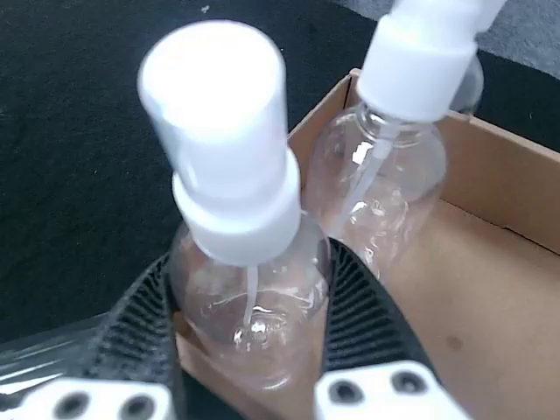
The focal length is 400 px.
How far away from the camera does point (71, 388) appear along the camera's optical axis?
7.3 centimetres

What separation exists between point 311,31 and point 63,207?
211 millimetres

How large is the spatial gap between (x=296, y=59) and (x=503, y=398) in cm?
23.2

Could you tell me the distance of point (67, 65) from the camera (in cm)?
28.0

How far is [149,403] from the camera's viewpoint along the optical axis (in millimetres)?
72

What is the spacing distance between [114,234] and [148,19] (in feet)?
0.623

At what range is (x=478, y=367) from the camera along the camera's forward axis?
6.65 inches

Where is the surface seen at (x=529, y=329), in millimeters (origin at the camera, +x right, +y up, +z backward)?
(113, -56, -178)

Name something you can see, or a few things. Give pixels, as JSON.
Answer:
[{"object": "clear bottle", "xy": [241, 325]}]

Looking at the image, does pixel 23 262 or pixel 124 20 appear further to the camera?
pixel 124 20

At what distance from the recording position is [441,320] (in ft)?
0.593

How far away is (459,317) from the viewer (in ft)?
0.595

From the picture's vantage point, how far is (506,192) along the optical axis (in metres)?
0.189

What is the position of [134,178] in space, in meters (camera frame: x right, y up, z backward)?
(-0.080, 0.014, -0.225)

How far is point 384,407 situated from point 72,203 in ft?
0.644

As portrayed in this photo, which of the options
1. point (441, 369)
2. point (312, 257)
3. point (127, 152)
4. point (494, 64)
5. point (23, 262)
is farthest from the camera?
point (494, 64)

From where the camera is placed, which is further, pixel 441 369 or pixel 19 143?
pixel 19 143

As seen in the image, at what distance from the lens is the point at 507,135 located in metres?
0.174
